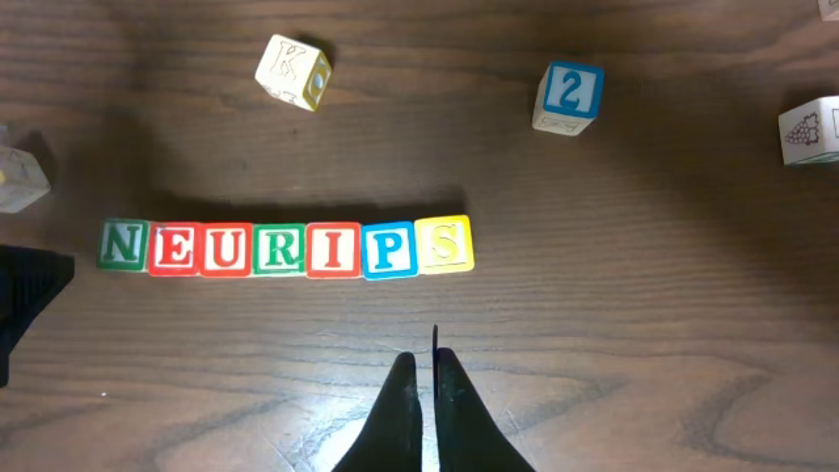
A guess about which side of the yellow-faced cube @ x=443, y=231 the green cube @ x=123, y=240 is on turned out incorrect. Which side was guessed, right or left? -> right
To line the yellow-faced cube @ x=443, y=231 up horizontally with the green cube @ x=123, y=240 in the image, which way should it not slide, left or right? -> right
